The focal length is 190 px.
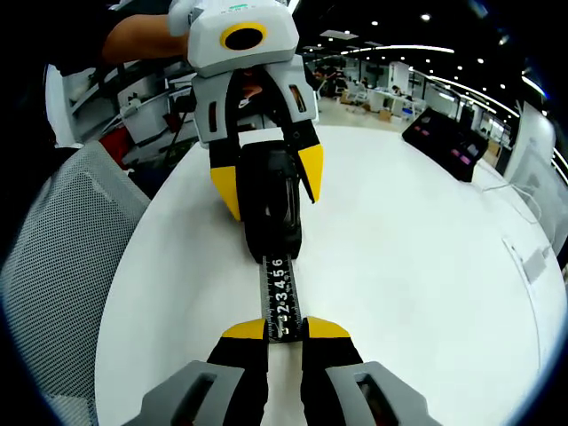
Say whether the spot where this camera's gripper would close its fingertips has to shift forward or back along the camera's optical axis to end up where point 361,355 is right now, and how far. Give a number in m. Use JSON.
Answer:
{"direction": "back", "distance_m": 0.023}

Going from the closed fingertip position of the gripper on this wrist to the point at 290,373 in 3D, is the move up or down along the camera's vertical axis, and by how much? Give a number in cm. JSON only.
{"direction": "down", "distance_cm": 3.7}

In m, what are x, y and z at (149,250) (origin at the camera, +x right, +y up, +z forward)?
(-0.159, -0.029, 0.176)

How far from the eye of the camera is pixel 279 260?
152mm

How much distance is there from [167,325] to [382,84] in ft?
18.101

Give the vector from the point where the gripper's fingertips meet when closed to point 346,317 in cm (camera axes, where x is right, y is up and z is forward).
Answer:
(4.1, -0.7, -0.1)

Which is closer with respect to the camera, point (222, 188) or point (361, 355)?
point (361, 355)

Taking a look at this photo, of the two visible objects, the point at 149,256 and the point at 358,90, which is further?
the point at 358,90

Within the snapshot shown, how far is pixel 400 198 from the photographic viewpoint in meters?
0.218

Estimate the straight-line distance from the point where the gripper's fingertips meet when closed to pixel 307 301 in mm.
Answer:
17

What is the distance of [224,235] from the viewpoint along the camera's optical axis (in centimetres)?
18.9

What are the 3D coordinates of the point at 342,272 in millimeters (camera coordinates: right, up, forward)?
(48, -39, 152)

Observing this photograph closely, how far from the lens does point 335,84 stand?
11.671 ft

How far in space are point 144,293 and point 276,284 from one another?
0.135 metres

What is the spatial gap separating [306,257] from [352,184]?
0.440 ft

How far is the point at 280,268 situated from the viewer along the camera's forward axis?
0.480 ft

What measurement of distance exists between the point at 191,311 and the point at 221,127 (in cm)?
15.1

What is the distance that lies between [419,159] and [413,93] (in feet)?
17.003

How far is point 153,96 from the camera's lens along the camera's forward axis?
0.705 metres

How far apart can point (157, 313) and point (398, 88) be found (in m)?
5.471

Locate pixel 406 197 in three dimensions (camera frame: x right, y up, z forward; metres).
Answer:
(0.166, 0.039, 0.220)

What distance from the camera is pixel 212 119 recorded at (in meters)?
0.127

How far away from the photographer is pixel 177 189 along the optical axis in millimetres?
262

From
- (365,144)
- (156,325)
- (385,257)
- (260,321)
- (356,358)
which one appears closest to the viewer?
(356,358)

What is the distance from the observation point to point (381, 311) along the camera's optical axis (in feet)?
0.407

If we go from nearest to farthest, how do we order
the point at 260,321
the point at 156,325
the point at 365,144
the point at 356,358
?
the point at 356,358
the point at 260,321
the point at 156,325
the point at 365,144

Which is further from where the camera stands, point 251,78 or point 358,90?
point 358,90
